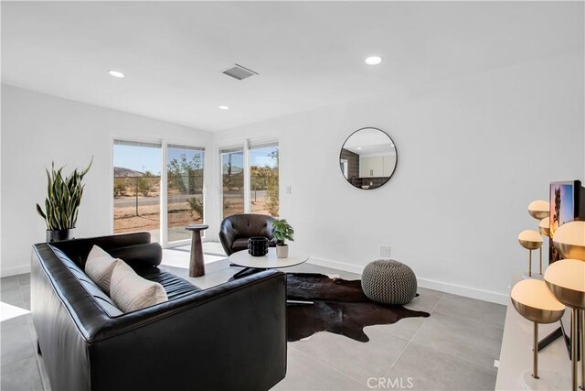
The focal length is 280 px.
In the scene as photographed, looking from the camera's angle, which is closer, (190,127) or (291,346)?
(291,346)

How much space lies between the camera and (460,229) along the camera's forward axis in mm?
3037

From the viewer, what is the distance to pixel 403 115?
3.41 meters

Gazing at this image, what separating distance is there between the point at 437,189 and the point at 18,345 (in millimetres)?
3966

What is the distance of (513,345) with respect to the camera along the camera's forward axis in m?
1.18

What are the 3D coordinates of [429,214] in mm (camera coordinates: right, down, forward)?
(1569, 220, 3244)

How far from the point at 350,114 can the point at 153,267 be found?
3034 millimetres

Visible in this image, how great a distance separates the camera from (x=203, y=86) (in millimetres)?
3492

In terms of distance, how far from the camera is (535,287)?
2.89 feet

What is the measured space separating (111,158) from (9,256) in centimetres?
180

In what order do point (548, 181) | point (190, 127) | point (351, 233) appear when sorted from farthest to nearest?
point (190, 127)
point (351, 233)
point (548, 181)

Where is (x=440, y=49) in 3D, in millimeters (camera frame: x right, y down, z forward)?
(1290, -1270, 2469)

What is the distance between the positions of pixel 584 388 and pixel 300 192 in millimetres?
3796

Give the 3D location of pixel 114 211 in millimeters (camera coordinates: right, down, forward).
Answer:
(-2954, 258, 4695)

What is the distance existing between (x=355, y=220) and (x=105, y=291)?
2994 mm

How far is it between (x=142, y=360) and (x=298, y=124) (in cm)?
397

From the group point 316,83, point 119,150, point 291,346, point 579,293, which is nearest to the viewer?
point 579,293

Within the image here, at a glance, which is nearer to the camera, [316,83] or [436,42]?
[436,42]

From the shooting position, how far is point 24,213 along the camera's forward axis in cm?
377

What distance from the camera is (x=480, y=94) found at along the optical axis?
2.89 meters

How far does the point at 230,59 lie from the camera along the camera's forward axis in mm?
2771

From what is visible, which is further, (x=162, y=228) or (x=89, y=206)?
(x=162, y=228)

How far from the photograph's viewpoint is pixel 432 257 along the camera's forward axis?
3.23 m
